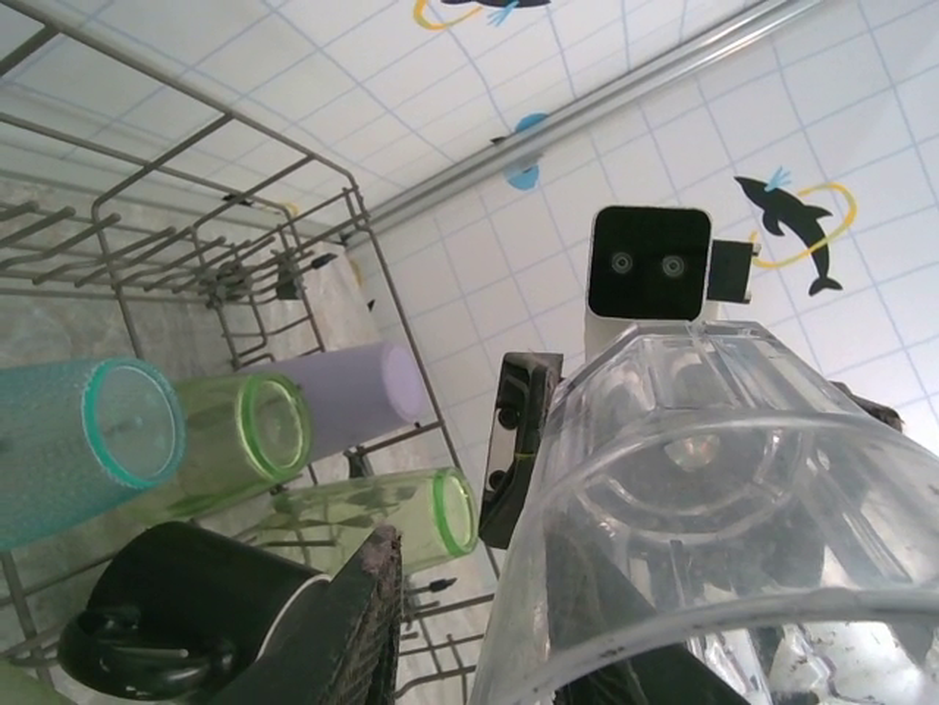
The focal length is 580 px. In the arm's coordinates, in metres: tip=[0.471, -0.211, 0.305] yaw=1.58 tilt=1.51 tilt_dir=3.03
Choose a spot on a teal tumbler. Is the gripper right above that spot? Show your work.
Teal tumbler: pixel (93, 429)
Spot straight below the gripper: left of the image
Error right in the image ≈ -0.014 m, ignoring height (the point only appears right of the landing spot because of the viewpoint)
Error up in the image ≈ 0.095 m
Image right, in the arm's axes = (cos(yaw), sin(yaw)) = (cos(1.58), sin(1.58)) = (-0.009, 1.000)
Image up, in the arm's axes = (-sin(yaw), cos(yaw)) = (-1.000, -0.009)
Move = error right * image right + error up * image up = -0.014 * (-0.009, 1.000) + 0.095 * (-1.000, -0.009) = (-0.095, -0.015) m
New position = tip + move = (0.471, -0.211) + (-0.095, -0.015) = (0.376, -0.226) m
Distance to move = sqrt((-0.095)^2 + (-0.015)^2) = 0.096 m
Lined up (within 0.02 m)? 0.096 >= 0.02, so no
